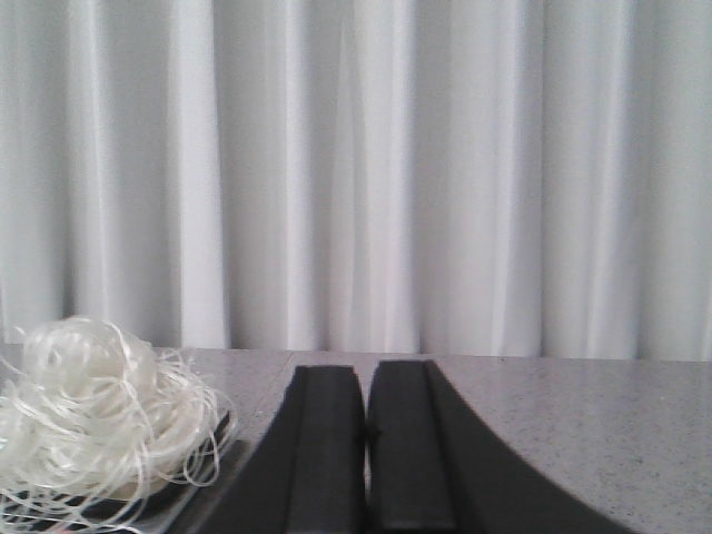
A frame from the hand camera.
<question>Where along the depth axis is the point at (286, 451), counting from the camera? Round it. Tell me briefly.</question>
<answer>Roughly 8 cm from the viewpoint.</answer>
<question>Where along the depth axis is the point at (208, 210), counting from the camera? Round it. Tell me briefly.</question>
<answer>Roughly 74 cm from the viewpoint.</answer>
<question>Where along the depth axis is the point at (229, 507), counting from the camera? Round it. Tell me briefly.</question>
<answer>Roughly 7 cm from the viewpoint.</answer>
